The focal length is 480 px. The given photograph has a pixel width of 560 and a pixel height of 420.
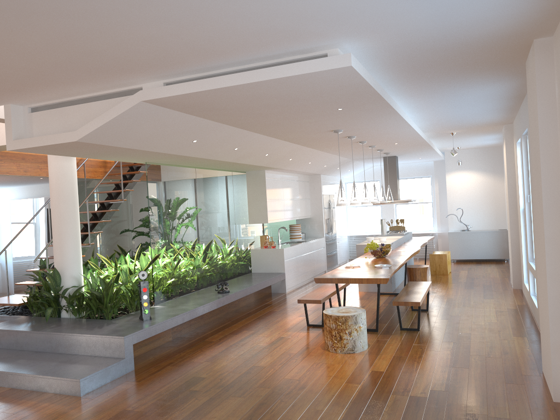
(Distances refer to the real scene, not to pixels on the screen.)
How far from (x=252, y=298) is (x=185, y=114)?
429 centimetres

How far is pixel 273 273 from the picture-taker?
879 centimetres

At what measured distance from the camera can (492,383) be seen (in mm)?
4043

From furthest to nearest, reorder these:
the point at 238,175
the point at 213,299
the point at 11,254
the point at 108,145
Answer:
the point at 11,254, the point at 238,175, the point at 213,299, the point at 108,145

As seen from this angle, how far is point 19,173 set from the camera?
7.27 m

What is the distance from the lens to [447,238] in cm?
1250

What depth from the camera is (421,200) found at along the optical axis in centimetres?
1294

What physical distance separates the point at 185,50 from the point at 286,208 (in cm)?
655

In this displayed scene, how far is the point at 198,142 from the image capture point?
5.66 meters

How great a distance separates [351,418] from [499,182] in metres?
9.58

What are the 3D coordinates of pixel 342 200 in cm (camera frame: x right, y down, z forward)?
(81, -12, 627)

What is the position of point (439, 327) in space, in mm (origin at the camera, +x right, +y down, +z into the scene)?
(1929, 1426, 5869)

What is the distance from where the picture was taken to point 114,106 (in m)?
4.17

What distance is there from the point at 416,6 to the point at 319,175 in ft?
27.2

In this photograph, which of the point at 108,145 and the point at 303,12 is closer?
the point at 303,12

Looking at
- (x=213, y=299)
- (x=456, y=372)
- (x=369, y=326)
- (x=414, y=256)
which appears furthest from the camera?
(x=414, y=256)

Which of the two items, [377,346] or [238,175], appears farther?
[238,175]

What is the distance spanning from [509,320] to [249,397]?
12.2 ft

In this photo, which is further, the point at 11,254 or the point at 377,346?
the point at 11,254

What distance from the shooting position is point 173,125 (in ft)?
15.9

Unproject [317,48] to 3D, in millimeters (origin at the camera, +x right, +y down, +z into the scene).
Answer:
(273, -1173, 3532)

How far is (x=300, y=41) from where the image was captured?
335 centimetres

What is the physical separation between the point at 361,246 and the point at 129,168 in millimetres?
4450
